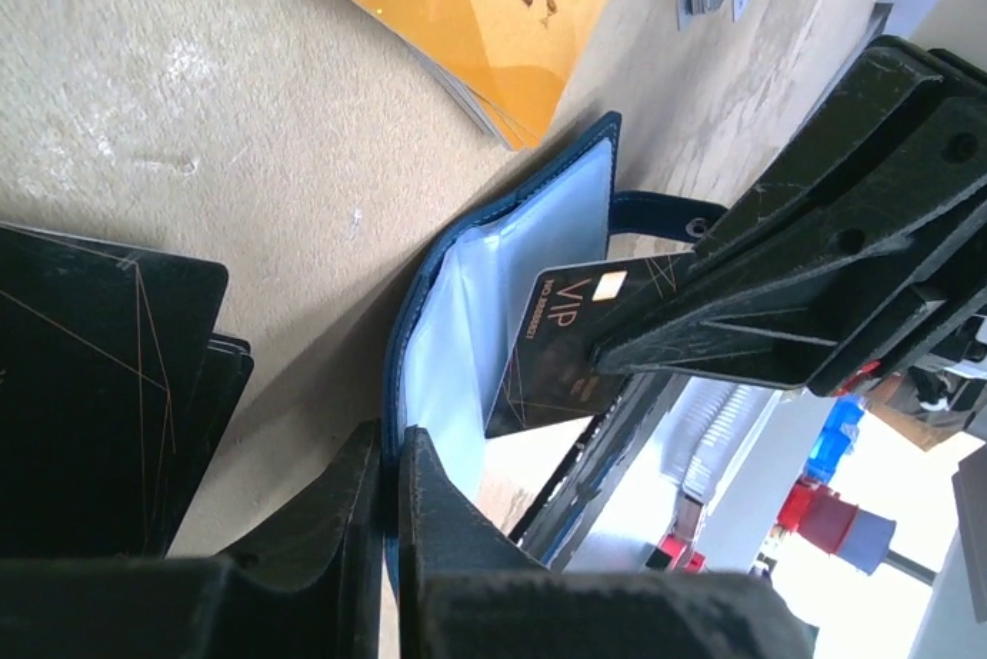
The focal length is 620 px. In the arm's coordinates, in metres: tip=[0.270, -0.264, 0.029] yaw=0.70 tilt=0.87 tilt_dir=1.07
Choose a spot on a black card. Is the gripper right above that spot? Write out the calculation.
Black card: pixel (569, 343)
Spot straight below the gripper: (331, 397)
Gap right in the image ≈ 0.080 m
Gap up in the image ≈ -0.010 m (as if seen from straight overhead; perspective puts the point's pixel above the landing spot)
Image right, in the arm's axes = (cos(yaw), sin(yaw)) = (cos(0.70), sin(0.70)) = (0.765, 0.644)
Image up, in the arm's axes = (-sin(yaw), cos(yaw)) = (-0.644, 0.765)
Move = gap right × image right + gap up × image up = 0.080 × (0.765, 0.644) + (-0.010) × (-0.644, 0.765) = (0.068, 0.044) m
Goal = tip + move = (0.270, -0.264) + (0.068, 0.044) = (0.338, -0.220) m
Length of the move = √(0.068² + 0.044²) = 0.081 m
Lined up (within 0.02 m)? 0.081 ≥ 0.02, so no
